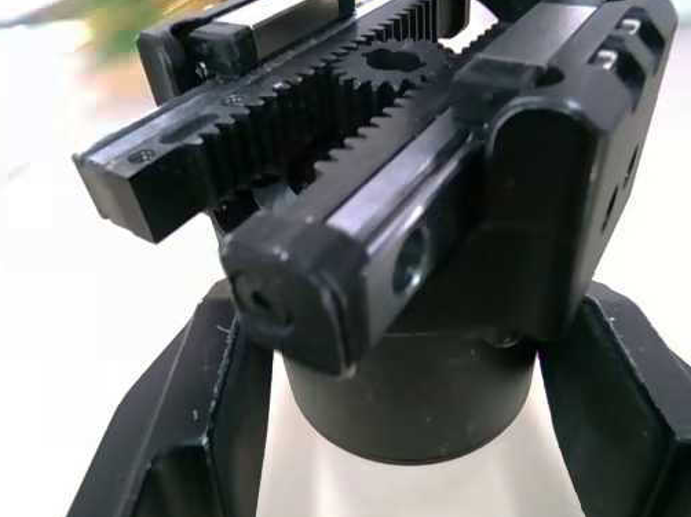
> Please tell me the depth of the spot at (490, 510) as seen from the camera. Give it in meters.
0.114 meters
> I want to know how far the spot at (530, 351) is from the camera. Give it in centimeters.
8.5 centimeters
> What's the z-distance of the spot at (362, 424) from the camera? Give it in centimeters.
8.6 centimeters
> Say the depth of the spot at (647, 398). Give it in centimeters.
6.0 centimeters
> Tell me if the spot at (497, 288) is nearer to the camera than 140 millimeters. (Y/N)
Y
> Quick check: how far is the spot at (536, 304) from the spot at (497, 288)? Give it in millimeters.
5 millimeters
